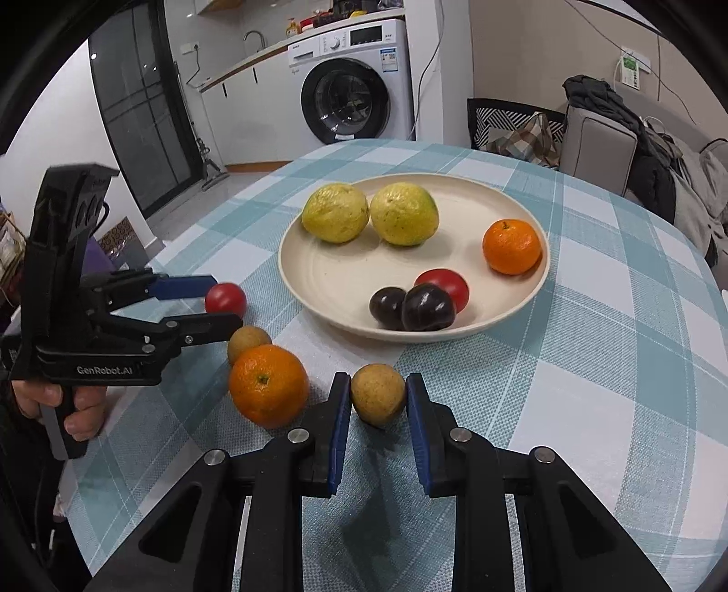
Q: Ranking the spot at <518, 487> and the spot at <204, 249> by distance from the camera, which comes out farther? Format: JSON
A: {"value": "spot at <204, 249>"}
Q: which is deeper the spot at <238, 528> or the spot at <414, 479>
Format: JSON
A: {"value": "spot at <414, 479>"}
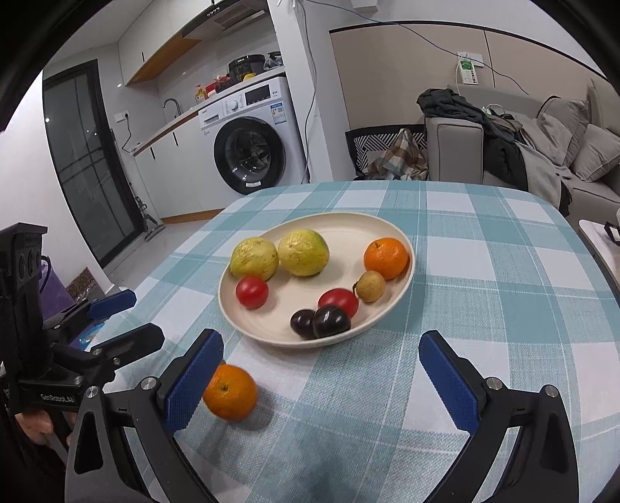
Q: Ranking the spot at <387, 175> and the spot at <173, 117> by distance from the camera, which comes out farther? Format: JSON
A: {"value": "spot at <173, 117>"}
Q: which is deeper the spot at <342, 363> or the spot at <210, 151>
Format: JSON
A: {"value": "spot at <210, 151>"}
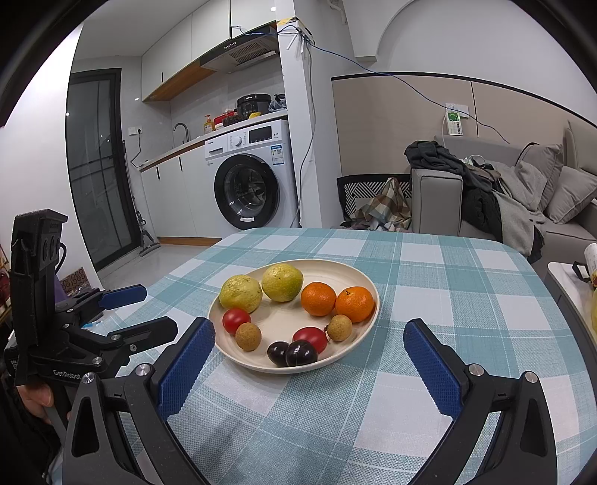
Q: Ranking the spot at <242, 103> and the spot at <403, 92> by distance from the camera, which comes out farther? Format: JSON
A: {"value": "spot at <242, 103>"}
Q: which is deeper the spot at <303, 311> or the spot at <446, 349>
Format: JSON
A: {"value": "spot at <303, 311>"}
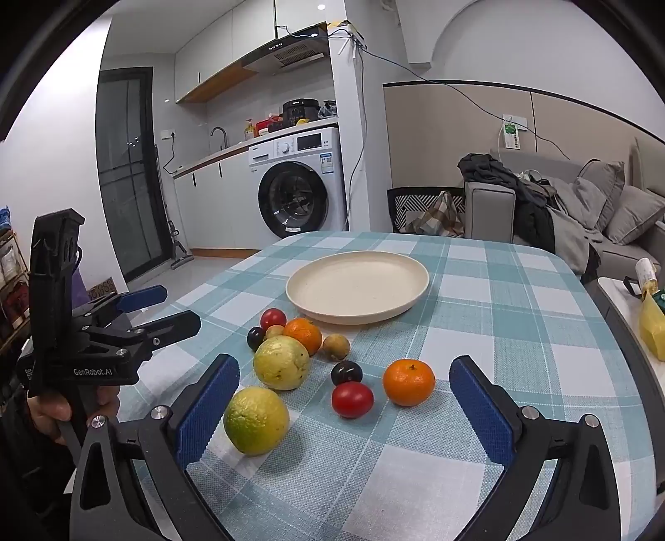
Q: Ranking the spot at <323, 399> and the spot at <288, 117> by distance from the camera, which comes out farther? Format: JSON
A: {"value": "spot at <288, 117>"}
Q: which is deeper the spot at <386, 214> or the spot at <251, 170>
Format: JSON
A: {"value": "spot at <386, 214>"}
